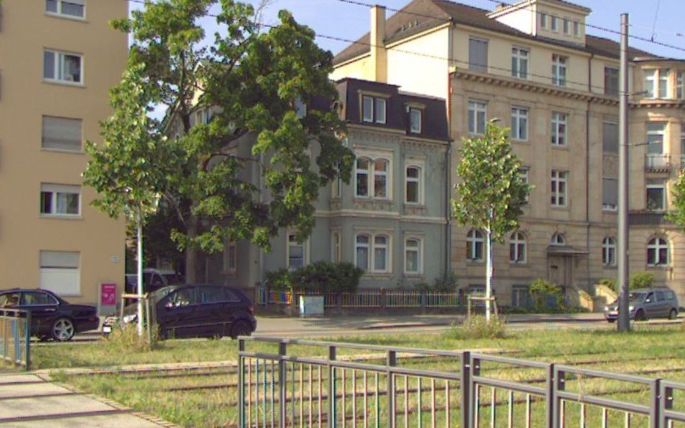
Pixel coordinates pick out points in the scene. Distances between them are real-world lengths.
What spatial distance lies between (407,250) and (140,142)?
3233 cm

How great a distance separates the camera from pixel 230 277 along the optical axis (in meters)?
43.7

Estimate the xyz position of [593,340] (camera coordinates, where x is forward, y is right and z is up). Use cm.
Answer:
(2056, 605, -295)

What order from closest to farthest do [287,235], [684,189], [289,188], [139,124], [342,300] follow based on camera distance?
[139,124] → [684,189] → [289,188] → [342,300] → [287,235]

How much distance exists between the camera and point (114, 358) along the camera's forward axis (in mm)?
14188

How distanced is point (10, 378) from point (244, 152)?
2556cm

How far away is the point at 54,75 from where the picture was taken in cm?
3513

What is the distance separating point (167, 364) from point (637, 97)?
51.4 m

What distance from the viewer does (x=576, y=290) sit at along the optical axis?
51287 mm

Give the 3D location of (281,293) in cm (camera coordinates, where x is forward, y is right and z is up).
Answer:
(4268, -318, -393)

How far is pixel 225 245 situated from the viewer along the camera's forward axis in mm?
41966

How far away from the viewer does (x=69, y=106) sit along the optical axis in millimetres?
35322

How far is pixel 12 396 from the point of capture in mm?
10008

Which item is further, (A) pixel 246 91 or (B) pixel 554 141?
(B) pixel 554 141

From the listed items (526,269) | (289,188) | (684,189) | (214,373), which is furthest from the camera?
(526,269)

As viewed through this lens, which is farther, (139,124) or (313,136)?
(313,136)

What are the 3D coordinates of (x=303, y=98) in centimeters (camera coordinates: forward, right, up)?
(4139, -199, 542)

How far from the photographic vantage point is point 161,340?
730 inches

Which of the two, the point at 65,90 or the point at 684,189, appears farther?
the point at 65,90

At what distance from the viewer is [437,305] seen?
144 ft

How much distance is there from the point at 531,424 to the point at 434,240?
1580 inches

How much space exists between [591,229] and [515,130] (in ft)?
27.3

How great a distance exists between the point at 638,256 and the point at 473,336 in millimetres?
39916
